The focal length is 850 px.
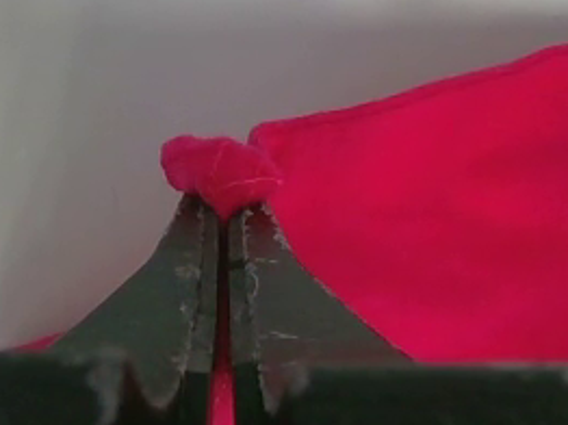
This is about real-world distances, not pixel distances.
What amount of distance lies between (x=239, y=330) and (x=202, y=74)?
0.13 meters

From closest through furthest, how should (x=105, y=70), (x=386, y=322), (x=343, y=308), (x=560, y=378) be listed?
1. (x=560, y=378)
2. (x=343, y=308)
3. (x=105, y=70)
4. (x=386, y=322)

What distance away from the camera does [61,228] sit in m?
0.21

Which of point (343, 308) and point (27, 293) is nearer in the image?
point (343, 308)

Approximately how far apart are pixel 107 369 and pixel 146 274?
2.65 inches

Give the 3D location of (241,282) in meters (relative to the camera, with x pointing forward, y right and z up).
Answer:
(0.102, -0.005, -0.008)

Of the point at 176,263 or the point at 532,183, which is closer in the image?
the point at 176,263

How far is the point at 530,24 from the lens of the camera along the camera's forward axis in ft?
0.70

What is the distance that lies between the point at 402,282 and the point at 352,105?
1.91 inches

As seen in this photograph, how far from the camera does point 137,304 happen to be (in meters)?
0.09

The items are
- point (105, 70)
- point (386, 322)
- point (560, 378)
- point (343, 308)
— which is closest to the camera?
point (560, 378)

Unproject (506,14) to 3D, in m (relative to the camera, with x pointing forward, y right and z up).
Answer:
(0.211, 0.055, 0.050)

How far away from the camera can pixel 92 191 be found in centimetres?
21.3

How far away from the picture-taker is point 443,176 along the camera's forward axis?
0.22 meters

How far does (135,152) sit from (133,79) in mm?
19

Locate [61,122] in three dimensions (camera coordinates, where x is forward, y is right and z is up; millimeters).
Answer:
(206, -55, 22)

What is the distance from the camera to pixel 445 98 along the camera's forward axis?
0.21 meters

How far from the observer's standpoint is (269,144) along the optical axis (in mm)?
210

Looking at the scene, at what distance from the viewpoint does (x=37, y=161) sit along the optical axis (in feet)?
0.68

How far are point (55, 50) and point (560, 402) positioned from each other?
18.4 cm

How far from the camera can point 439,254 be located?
0.23 meters
